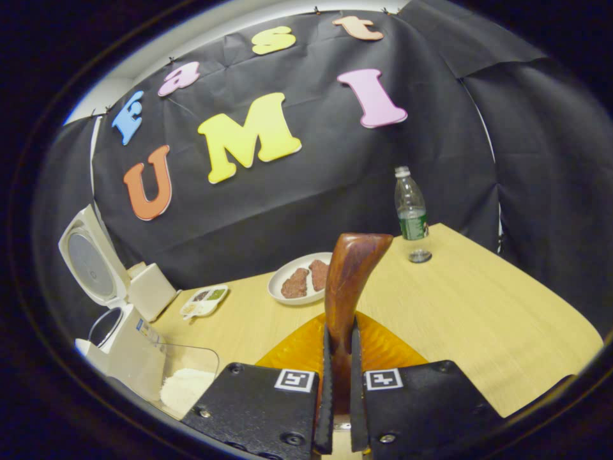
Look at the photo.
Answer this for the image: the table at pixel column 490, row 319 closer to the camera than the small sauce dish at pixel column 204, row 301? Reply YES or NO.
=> YES
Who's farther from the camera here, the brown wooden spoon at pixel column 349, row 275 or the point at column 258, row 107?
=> the point at column 258, row 107
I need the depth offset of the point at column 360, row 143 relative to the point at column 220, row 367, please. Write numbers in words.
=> thirteen inches
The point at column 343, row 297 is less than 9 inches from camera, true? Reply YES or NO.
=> YES
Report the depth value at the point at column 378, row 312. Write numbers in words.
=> twelve inches
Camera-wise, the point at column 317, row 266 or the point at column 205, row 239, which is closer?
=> the point at column 317, row 266
